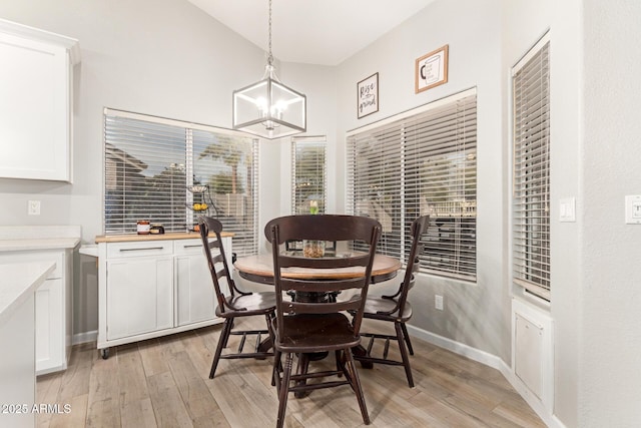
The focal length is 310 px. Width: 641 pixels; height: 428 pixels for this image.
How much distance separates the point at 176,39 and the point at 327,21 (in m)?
1.58

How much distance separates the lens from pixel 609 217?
1.40m

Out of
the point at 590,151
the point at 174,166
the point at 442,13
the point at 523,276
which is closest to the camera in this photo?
the point at 590,151

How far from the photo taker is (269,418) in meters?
1.68

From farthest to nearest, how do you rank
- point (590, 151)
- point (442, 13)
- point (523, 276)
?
1. point (442, 13)
2. point (523, 276)
3. point (590, 151)

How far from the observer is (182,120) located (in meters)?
3.28

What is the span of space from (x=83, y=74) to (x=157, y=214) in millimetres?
1375

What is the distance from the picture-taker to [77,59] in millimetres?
2592

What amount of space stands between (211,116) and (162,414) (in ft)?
9.30

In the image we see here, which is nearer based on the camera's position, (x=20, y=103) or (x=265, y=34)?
(x=20, y=103)

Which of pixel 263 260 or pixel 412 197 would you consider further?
pixel 412 197

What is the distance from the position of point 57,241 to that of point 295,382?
206 cm

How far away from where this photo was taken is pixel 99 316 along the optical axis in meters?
2.44

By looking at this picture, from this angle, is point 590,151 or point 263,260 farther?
point 263,260

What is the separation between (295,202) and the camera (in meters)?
4.05

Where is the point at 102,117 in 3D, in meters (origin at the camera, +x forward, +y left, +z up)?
(2.81, 1.99, 0.88)

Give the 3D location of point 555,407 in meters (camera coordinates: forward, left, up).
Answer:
(1.61, -1.23, -1.01)

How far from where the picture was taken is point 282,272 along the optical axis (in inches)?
69.8

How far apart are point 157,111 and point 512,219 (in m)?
3.31

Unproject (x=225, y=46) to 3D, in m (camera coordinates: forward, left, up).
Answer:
(3.57, 1.10, 1.94)

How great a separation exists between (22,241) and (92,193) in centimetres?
62

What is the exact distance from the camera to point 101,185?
111 inches

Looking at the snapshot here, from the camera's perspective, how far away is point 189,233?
10.2 ft
